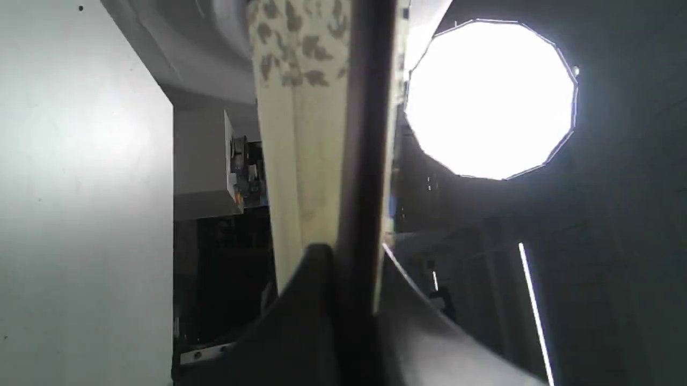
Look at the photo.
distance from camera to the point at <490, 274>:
5.1 meters
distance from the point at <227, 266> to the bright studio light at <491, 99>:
2.5 meters
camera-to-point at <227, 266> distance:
4.0 meters
